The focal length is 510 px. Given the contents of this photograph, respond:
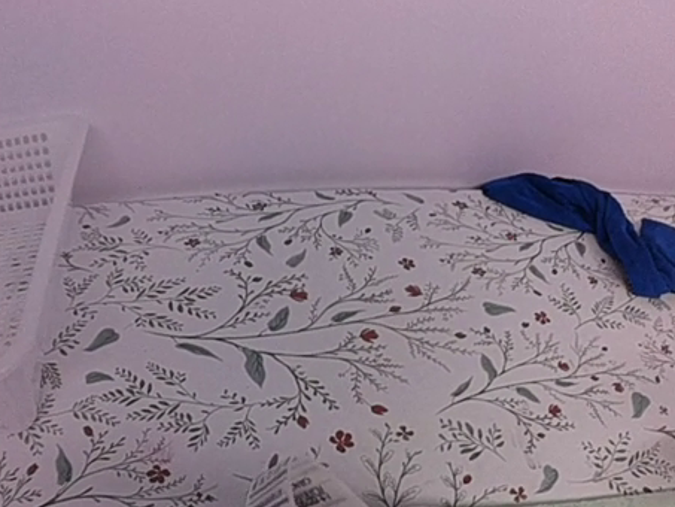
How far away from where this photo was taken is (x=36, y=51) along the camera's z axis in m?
0.435

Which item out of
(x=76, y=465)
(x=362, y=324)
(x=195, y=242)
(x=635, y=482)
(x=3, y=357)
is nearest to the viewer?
(x=3, y=357)

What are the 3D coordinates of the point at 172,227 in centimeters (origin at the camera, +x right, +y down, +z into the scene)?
(-17.2, -2.8, 50.9)

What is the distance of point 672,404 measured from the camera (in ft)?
1.231

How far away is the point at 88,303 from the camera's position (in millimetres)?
412

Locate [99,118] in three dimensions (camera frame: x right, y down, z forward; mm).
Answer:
(-259, -148, 499)

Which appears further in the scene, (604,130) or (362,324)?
(604,130)

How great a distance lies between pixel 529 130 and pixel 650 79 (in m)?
0.216

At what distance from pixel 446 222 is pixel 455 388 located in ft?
0.772

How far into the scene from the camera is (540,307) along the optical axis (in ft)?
1.526

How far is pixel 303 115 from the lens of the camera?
0.555 meters

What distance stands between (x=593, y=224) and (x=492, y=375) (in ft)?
1.003

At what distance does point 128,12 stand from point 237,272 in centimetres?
28.2

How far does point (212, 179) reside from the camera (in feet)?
1.898

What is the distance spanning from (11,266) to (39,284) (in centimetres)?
20.7

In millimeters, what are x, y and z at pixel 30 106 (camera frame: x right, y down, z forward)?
(-331, -161, 466)

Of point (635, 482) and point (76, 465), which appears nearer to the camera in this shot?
point (76, 465)

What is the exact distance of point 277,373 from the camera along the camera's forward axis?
1.235ft

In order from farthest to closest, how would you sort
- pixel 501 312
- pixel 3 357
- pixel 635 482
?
pixel 501 312 > pixel 635 482 > pixel 3 357

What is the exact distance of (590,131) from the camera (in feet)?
2.127

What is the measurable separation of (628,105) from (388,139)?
36.7 centimetres

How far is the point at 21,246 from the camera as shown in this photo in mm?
456

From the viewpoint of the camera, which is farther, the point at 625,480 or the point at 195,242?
the point at 195,242
